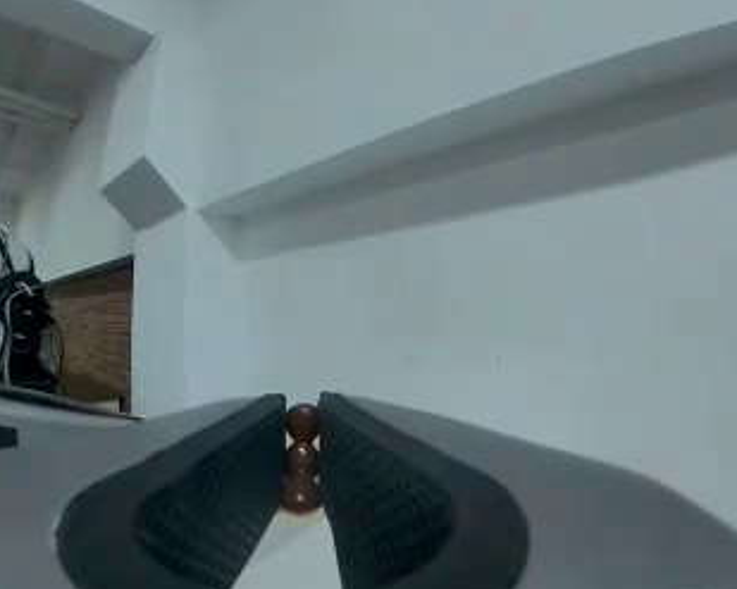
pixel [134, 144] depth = 91.2 cm
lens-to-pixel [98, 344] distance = 188.0 cm
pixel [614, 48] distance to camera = 44.1 cm
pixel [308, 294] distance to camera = 96.9 cm
